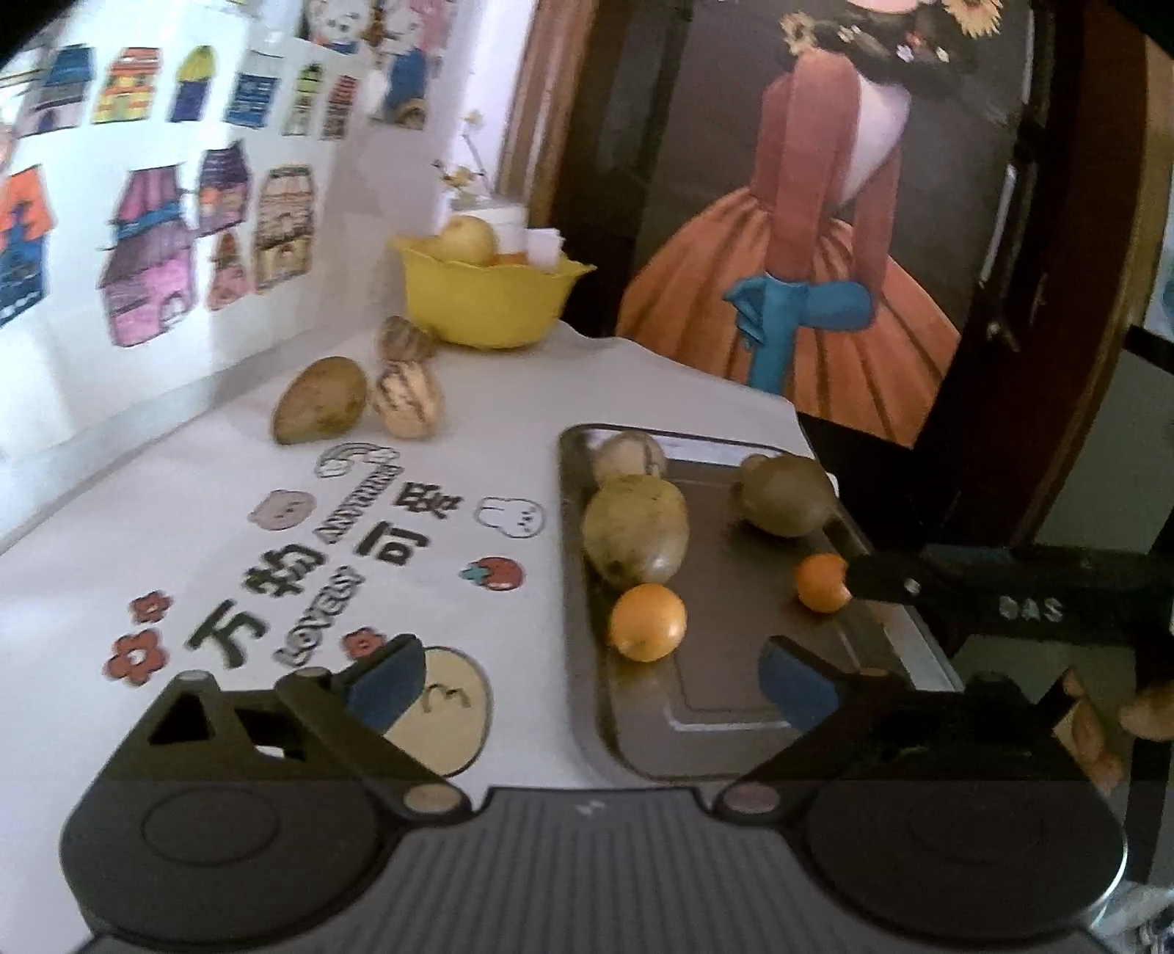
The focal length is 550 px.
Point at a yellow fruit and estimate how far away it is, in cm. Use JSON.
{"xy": [646, 627], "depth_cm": 22.4}
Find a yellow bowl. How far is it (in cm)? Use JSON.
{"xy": [499, 306], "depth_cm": 49.4}
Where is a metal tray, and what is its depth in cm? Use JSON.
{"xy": [690, 717], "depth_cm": 21.4}
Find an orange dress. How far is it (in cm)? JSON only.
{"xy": [874, 379], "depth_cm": 84.7}
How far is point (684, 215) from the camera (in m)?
0.764
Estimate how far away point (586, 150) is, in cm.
72.8
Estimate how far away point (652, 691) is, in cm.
22.4
